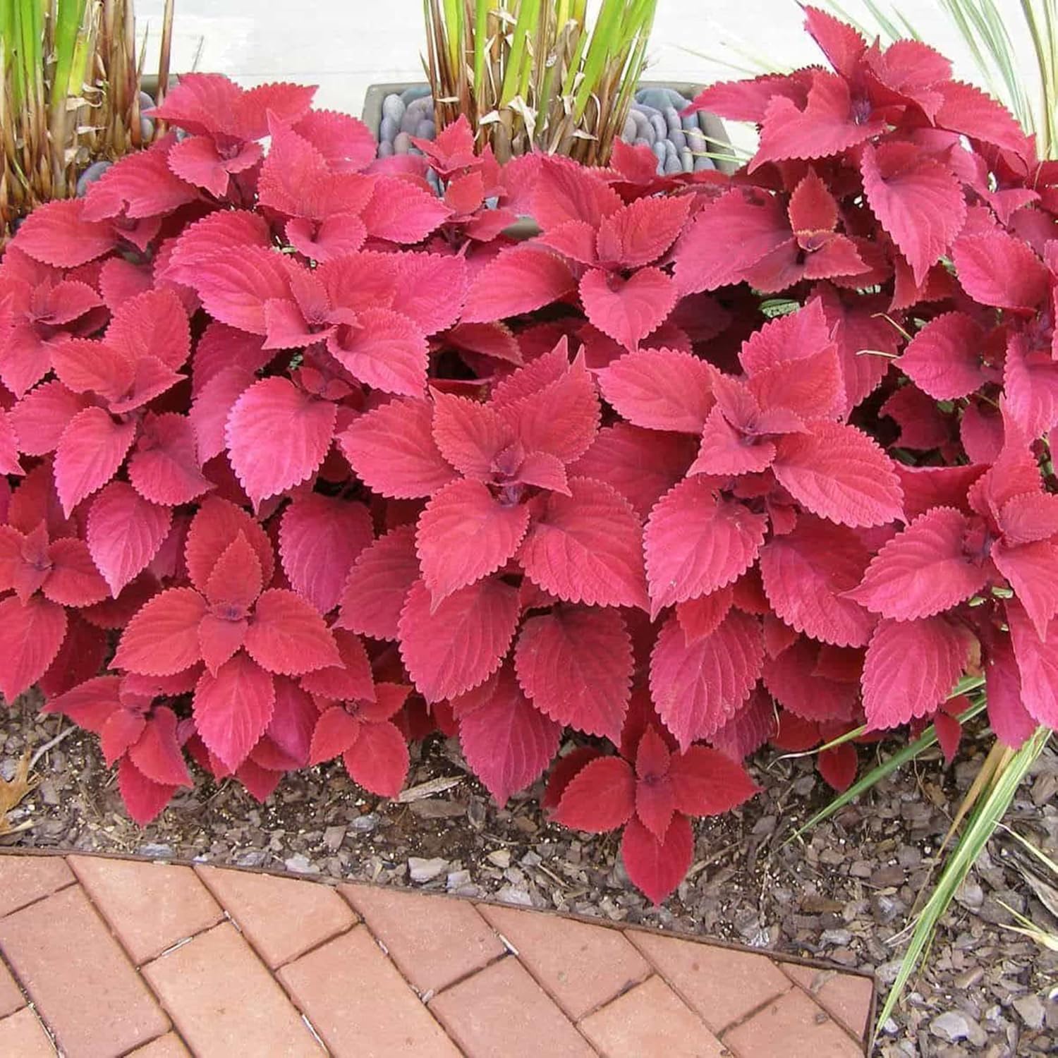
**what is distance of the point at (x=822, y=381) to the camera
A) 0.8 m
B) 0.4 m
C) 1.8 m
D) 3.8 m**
C) 1.8 m

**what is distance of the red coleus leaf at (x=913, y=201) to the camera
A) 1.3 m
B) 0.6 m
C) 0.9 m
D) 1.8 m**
D) 1.8 m

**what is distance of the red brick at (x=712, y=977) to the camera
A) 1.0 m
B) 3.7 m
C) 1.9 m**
C) 1.9 m

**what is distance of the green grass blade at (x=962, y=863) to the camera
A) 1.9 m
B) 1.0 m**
A) 1.9 m

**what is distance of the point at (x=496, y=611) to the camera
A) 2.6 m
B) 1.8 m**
B) 1.8 m

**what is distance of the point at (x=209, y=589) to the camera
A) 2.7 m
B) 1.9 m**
B) 1.9 m

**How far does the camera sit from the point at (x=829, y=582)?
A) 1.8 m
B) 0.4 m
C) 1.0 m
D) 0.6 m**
A) 1.8 m

